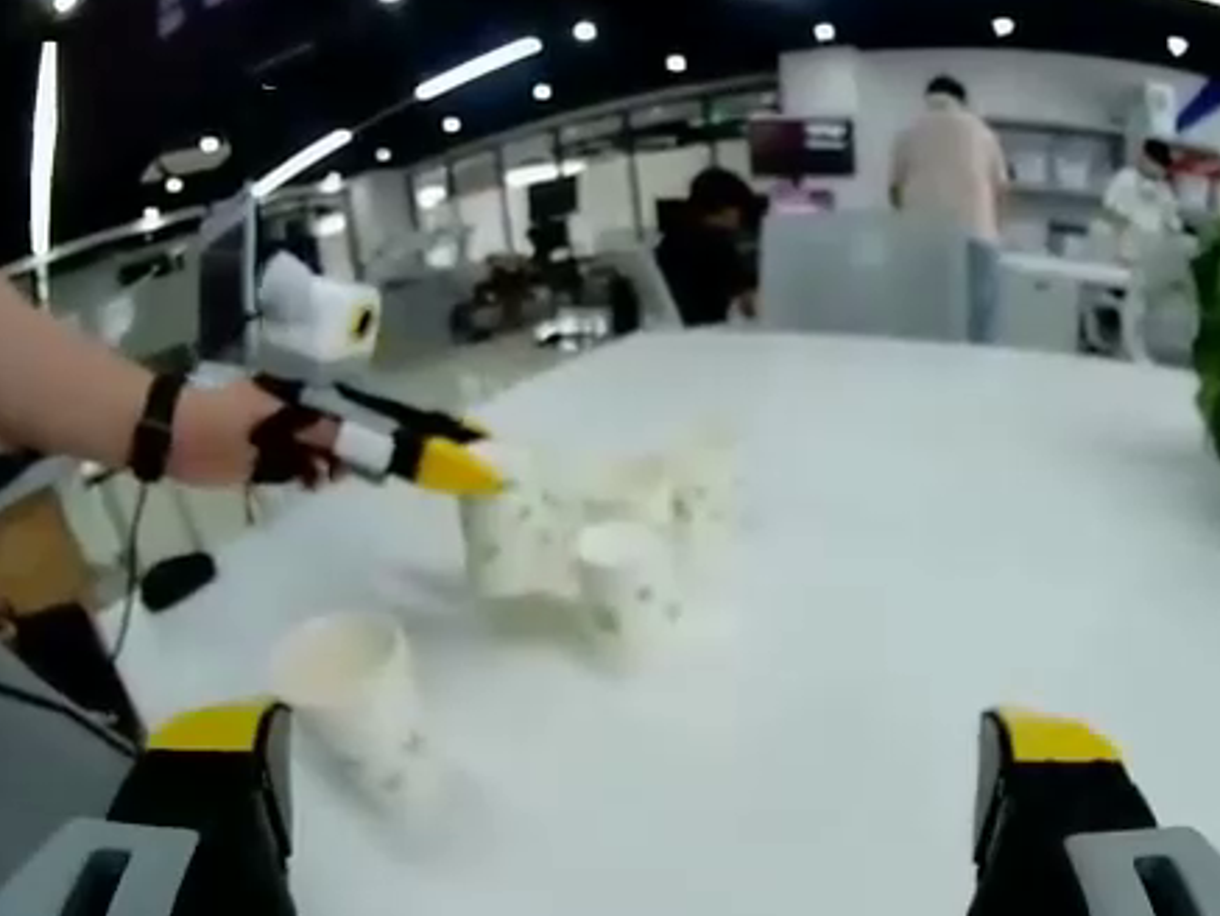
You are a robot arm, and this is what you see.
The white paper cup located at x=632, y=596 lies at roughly 32.8 centimeters from the camera.
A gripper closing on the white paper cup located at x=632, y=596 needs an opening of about 5.5 centimeters.
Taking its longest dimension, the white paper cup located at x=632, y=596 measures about 7.8 centimeters.
